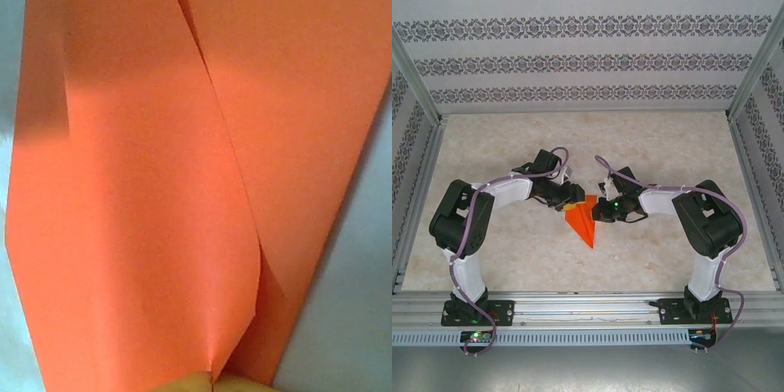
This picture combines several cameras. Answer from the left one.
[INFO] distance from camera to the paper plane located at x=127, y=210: 0.098 m
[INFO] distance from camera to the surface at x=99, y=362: 0.115 m
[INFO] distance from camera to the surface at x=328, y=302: 0.072 m
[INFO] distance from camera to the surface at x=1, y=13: 0.130 m
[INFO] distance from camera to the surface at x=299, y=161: 0.072 m
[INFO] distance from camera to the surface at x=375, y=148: 0.064 m
